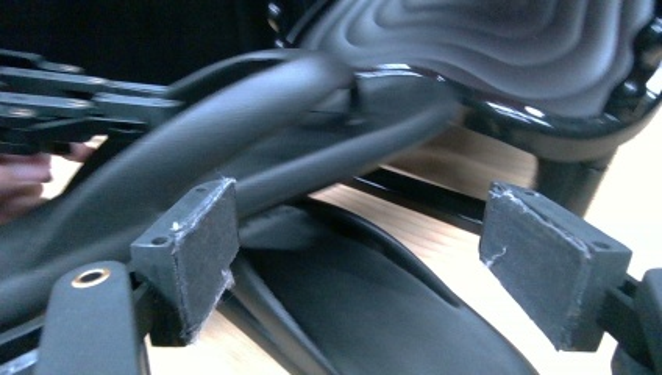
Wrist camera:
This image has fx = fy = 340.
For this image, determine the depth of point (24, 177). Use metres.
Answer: 0.186
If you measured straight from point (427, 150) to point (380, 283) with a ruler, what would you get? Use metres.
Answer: 0.196
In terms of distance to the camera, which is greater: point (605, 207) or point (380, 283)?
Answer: point (605, 207)
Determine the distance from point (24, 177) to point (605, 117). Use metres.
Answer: 0.314
